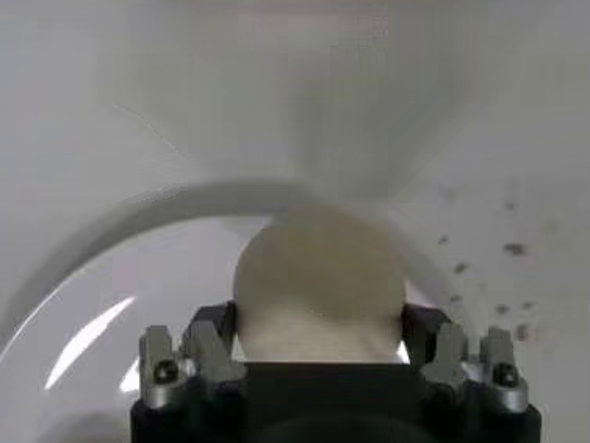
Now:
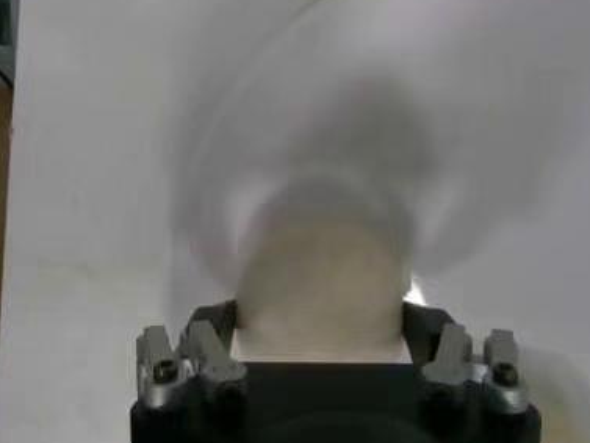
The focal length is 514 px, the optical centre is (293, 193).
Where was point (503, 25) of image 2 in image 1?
[181, 284]
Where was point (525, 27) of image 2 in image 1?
[196, 283]
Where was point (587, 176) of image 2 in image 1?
hidden
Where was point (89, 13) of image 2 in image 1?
out of view
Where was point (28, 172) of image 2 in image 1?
out of view
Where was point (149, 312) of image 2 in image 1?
out of view
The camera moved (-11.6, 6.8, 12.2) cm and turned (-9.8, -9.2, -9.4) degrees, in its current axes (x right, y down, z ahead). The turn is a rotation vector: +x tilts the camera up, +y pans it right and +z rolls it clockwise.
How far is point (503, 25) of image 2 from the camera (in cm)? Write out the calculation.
Same point in image 1: (181, 284)
Lens distortion: small
Without the rotation = (181, 284) rotated by (9.8, 9.2, 9.4) degrees = (260, 182)
Disparity in x = 260 - 503 = -243 px
Pixels from centre = 260 - 293 = -33 px
Depth = (focal length * move right - pixels from centre * move ahead) / disparity = (514 * (-11.6) - (-33) * 12.2) / (-243) = (-5962.4 - (-402.6)) / (-243) = -5559.8 / (-243) = 22.9 cm
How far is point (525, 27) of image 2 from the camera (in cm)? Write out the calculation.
Same point in image 1: (196, 283)
Lens distortion: small
Without the rotation = (196, 283) rotated by (9.8, 9.2, 9.4) degrees = (274, 184)
Disparity in x = 274 - 525 = -251 px
Pixels from centre = 274 - 293 = -19 px
Depth = (focal length * move right - pixels from centre * move ahead) / disparity = (514 * (-11.6) - (-19) * 12.2) / (-251) = (-5962.4 - (-231.8)) / (-251) = -5730.6 / (-251) = 22.8 cm
